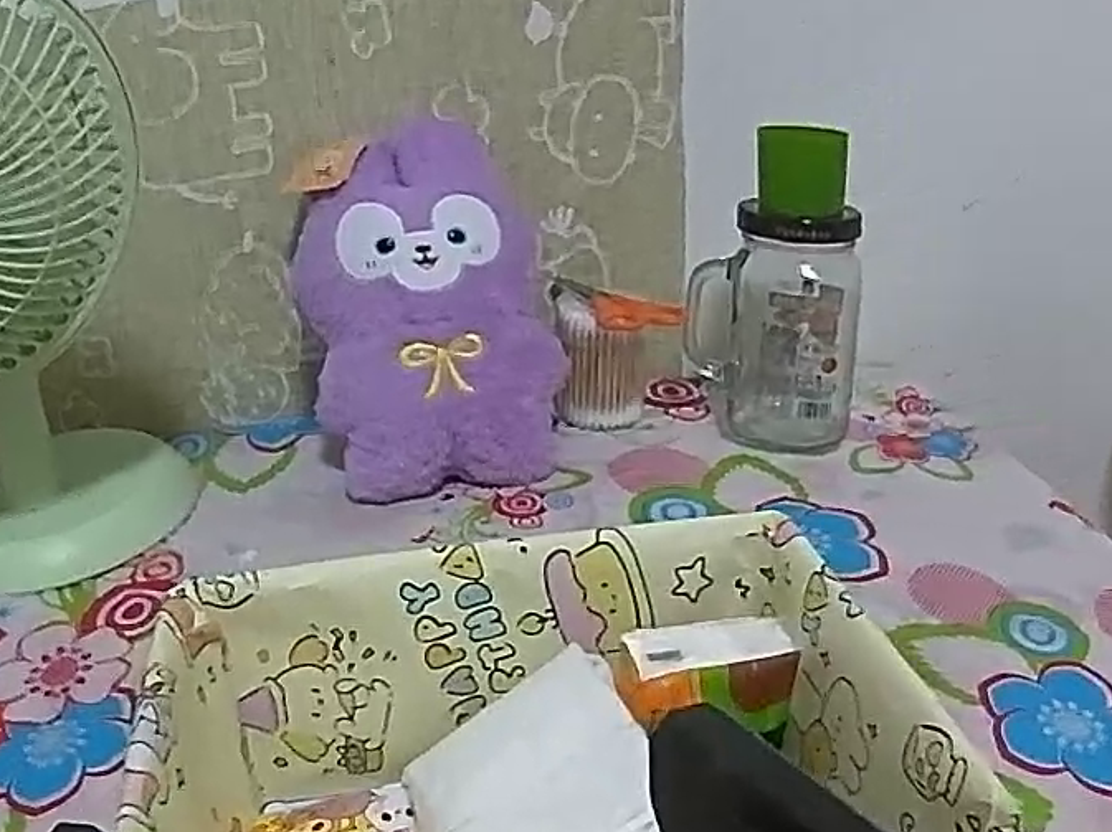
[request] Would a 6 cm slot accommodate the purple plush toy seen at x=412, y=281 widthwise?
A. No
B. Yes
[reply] A.
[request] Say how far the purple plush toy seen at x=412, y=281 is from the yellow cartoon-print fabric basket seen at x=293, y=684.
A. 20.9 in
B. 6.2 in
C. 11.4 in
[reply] C.
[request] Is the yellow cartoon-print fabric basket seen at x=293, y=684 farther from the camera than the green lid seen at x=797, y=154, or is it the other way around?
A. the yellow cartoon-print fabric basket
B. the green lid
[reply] B.
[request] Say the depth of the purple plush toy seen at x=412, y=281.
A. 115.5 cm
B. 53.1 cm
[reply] B.
